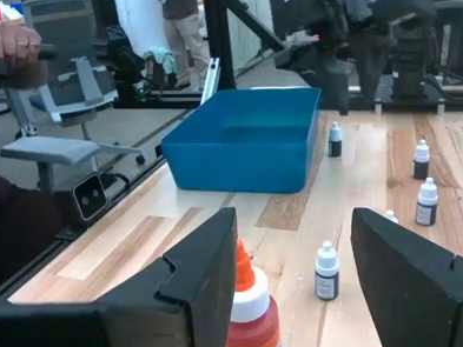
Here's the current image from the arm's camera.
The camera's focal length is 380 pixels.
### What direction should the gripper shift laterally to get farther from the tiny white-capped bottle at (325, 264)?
left

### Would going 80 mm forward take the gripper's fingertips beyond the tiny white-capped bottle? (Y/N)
N

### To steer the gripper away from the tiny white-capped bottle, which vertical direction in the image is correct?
up

